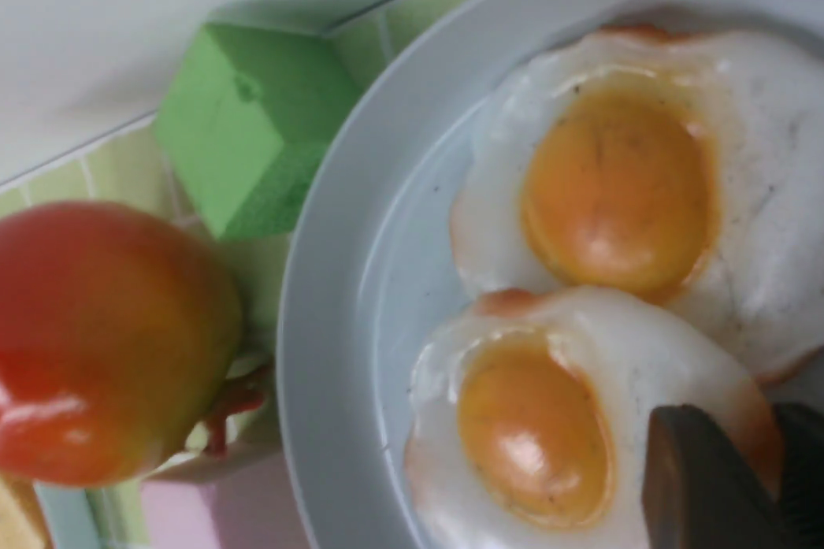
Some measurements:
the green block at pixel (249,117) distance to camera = 15cm
